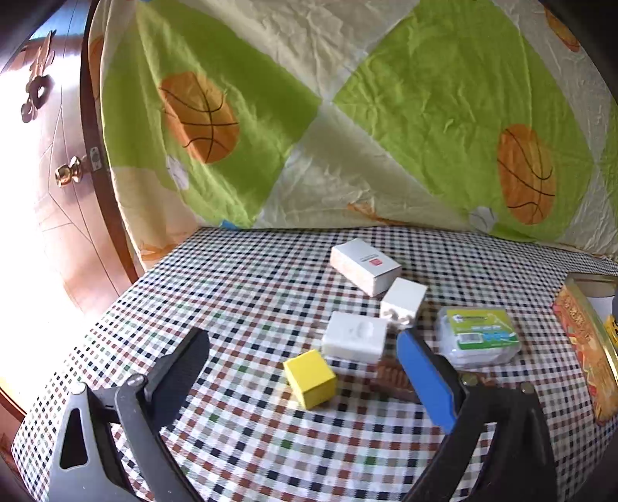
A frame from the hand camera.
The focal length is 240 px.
From where this photo was taken, how far away is the white adapter @ (355, 341)? Say it as you would aloud. Answer: Seven inches
Based on this photo, what's the distance between the yellow cube @ (309, 379) and the green-labelled case @ (477, 340)? Say it as you would aloud. Answer: Five inches
Quick one: depth of the green-labelled case @ (477, 340)? Say it as you would aloud. Answer: Five inches
depth of the checked tabletop @ (240, 293)
Say it as you would aloud. Answer: Ten inches
